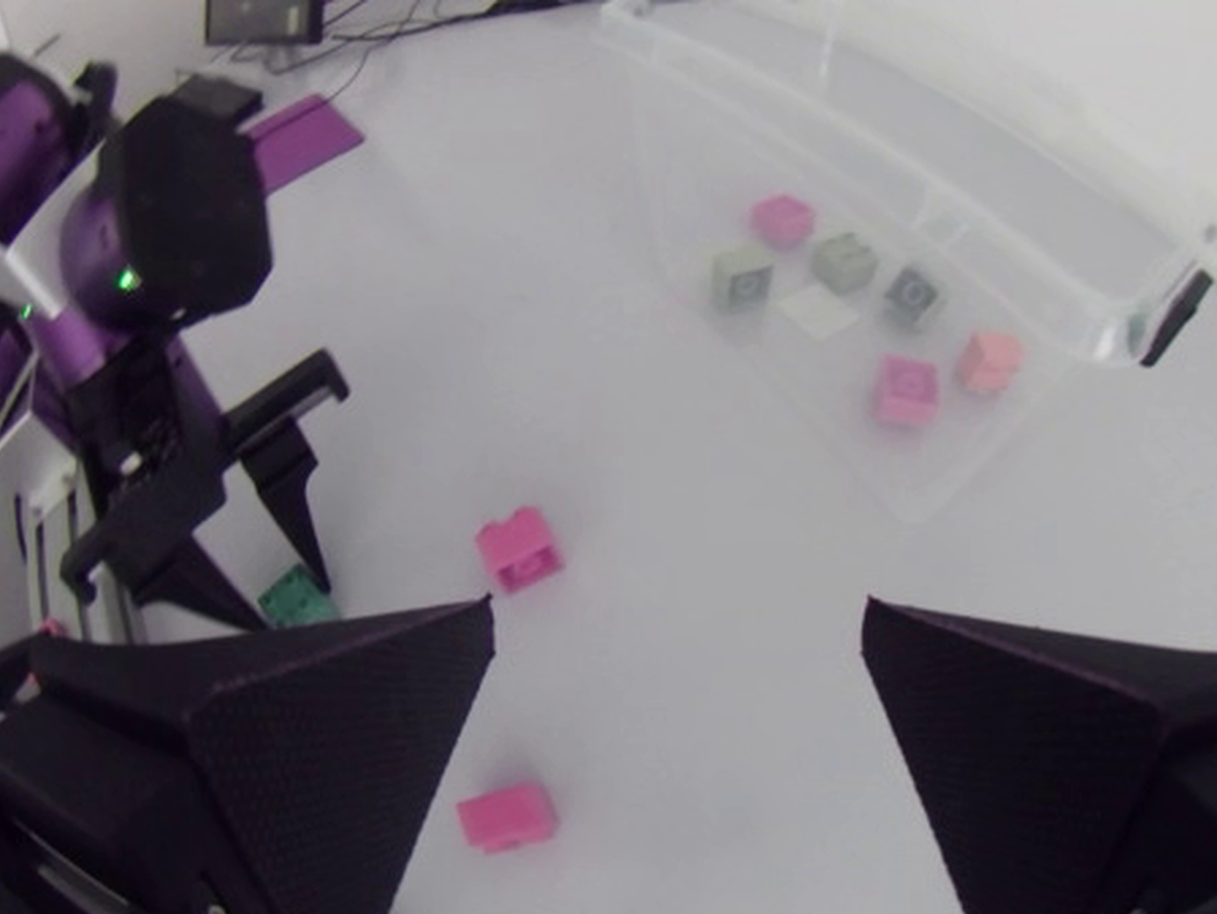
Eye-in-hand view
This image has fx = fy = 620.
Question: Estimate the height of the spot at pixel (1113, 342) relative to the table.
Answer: 17.2 cm

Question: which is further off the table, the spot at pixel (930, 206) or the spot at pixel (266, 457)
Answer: the spot at pixel (930, 206)

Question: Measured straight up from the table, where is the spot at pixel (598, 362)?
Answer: 0.0 cm

